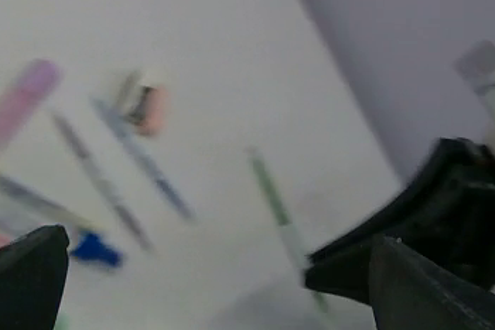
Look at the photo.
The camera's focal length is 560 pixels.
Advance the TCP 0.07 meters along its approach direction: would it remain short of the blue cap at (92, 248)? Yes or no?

yes

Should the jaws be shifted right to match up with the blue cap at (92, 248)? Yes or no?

no

